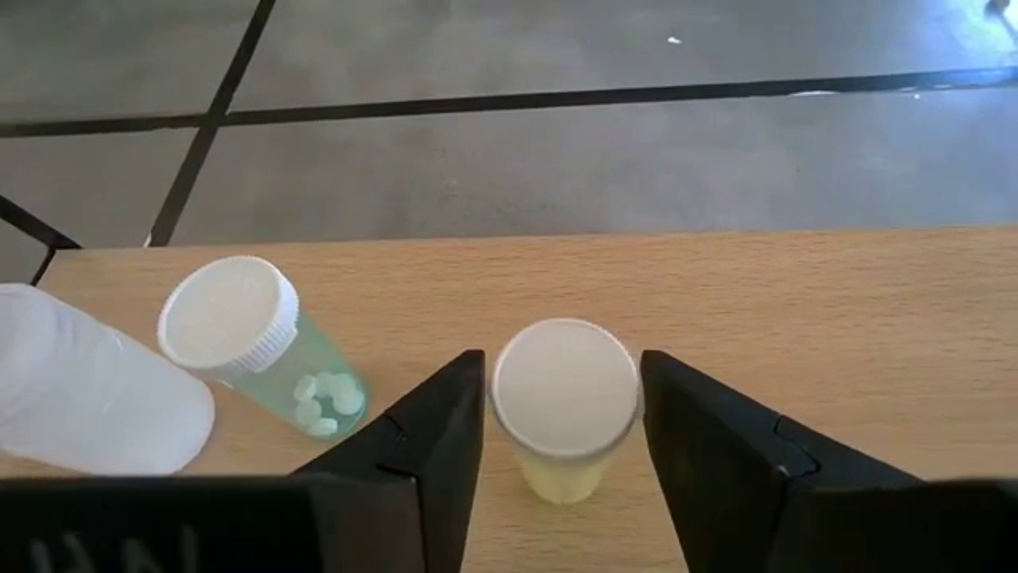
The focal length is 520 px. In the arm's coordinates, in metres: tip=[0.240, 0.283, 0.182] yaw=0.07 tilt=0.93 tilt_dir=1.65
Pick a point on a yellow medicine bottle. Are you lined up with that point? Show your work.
Yellow medicine bottle: at (567, 417)
Spot straight below the gripper: (561, 381)
Offset right in the picture: about -0.001 m
Offset up in the picture: about -0.013 m
Picture right, in the arm's axes = (cos(yaw), sin(yaw)) = (cos(0.07), sin(0.07)) = (0.998, 0.070)
Picture up, in the arm's axes = (-sin(yaw), cos(yaw)) = (-0.070, 0.998)
Move = offset right * picture right + offset up * picture up = -0.001 * (0.998, 0.070) + (-0.013) * (-0.070, 0.998) = (0.000, -0.013) m
Goal = tip + move = (0.240, 0.283) + (0.000, -0.013) = (0.240, 0.270) m
Length of the move = sqrt(0.000^2 + (-0.013)^2) = 0.013 m
Lined up (within 0.02 m)? 0.013 < 0.02, so yes
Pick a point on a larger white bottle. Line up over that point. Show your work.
Larger white bottle: at (80, 397)
Spot straight below the gripper: (561, 381)
Offset right in the picture: about -0.110 m
Offset up in the picture: about 0.000 m
Picture right, in the arm's axes = (cos(yaw), sin(yaw)) = (cos(0.07), sin(0.07)) = (0.998, 0.070)
Picture up, in the arm's axes = (-sin(yaw), cos(yaw)) = (-0.070, 0.998)
Move = offset right * picture right + offset up * picture up = -0.110 * (0.998, 0.070) + 0.000 * (-0.070, 0.998) = (-0.110, -0.008) m
Goal = tip + move = (0.240, 0.283) + (-0.110, -0.008) = (0.130, 0.275) m
Length of the move = sqrt((-0.110)^2 + (-0.008)^2) = 0.110 m
Lined up already (within 0.02 m)? 0.110 >= 0.02, so no
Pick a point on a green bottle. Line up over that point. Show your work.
Green bottle: at (261, 344)
Spot straight below the gripper: (561, 381)
Offset right in the picture: about -0.060 m
Offset up in the picture: about 0.002 m
Picture right, in the arm's axes = (cos(yaw), sin(yaw)) = (cos(0.07), sin(0.07)) = (0.998, 0.070)
Picture up, in the arm's axes = (-sin(yaw), cos(yaw)) = (-0.070, 0.998)
Move = offset right * picture right + offset up * picture up = -0.060 * (0.998, 0.070) + 0.002 * (-0.070, 0.998) = (-0.060, -0.002) m
Goal = tip + move = (0.240, 0.283) + (-0.060, -0.002) = (0.180, 0.281) m
Length of the move = sqrt((-0.060)^2 + (-0.002)^2) = 0.060 m
Lined up already (within 0.02 m)? 0.060 >= 0.02, so no
